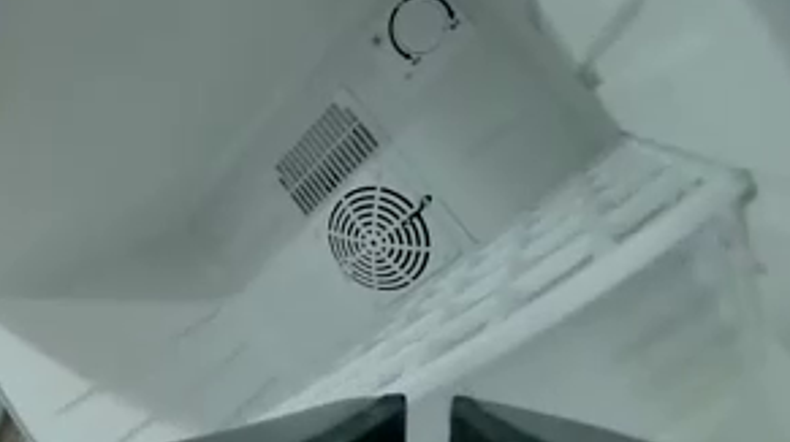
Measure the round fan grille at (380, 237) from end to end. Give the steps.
Real span ≈ 7.9 cm
Endpoints: (380, 185), (380, 291)
Span in the image = 291 − 185 = 106 px
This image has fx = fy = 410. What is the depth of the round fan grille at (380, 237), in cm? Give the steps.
Depth = focal length × real span / span in the image = 410 × 7.9 / 106 = 30.6 cm
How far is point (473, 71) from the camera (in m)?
0.250
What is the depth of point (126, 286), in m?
0.288
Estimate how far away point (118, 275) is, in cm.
28.7
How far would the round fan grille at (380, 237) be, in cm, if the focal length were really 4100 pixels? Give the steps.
Depth = focal length × real span / span in the image = 4100 × 7.9 / 106 = 305.6 cm
